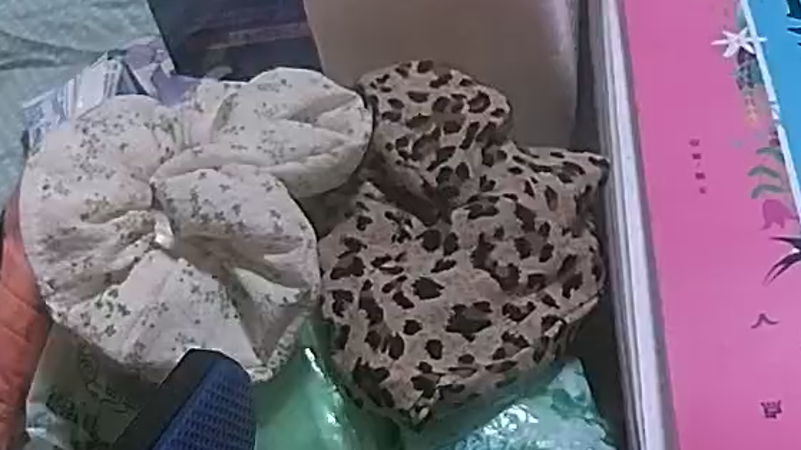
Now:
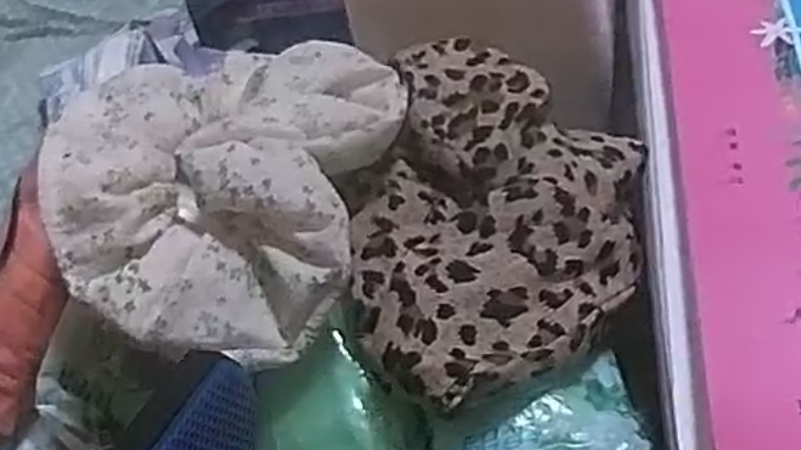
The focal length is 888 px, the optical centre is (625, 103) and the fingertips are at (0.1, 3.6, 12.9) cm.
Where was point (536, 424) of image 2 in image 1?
[504, 434]
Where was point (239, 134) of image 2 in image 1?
[209, 161]
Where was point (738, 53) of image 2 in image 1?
[702, 64]
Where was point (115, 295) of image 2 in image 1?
[95, 320]
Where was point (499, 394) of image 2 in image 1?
[465, 406]
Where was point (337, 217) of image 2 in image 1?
[305, 239]
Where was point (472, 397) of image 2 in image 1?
[439, 409]
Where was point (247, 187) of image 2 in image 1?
[217, 212]
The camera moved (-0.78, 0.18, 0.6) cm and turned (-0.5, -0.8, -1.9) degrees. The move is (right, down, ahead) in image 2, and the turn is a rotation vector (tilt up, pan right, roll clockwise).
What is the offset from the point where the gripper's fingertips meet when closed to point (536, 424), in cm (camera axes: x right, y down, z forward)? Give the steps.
Same point in image 1: (504, 434)
Lens distortion: too large to triangulate
Depth by eye ≈ 19.1 cm
Right of the camera ≈ -2.0 cm
Down from the camera ≈ 7.3 cm
Offset = (right, down, depth) − fingertips = (-2.0, 7.3, 19.1) − (0.1, 3.6, 12.9) = (-2.1, 3.7, 6.2) cm
Between the fingers? no
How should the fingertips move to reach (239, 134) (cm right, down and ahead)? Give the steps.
Same point in image 1: (209, 161)
Lens distortion: too large to triangulate
Depth by eye ≈ 19.1 cm
Right of the camera ≈ -8.9 cm
Down from the camera ≈ 0.7 cm
Offset = (right, down, depth) − fingertips = (-8.9, 0.7, 19.1) − (0.1, 3.6, 12.9) = (-9.0, -2.9, 6.2) cm
Between the fingers? no
